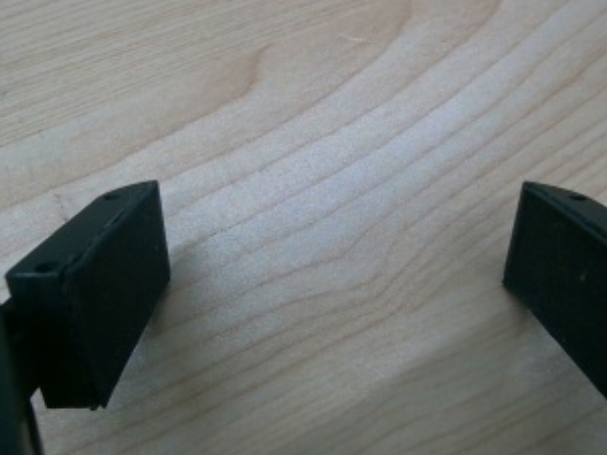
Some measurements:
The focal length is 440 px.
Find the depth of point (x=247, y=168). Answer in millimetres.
116 millimetres
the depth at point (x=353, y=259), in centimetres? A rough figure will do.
11 centimetres
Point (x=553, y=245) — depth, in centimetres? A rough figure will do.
8 centimetres
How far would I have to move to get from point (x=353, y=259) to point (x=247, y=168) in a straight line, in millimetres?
37 millimetres
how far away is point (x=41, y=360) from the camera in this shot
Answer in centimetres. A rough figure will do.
7 centimetres
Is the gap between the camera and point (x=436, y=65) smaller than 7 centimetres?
no
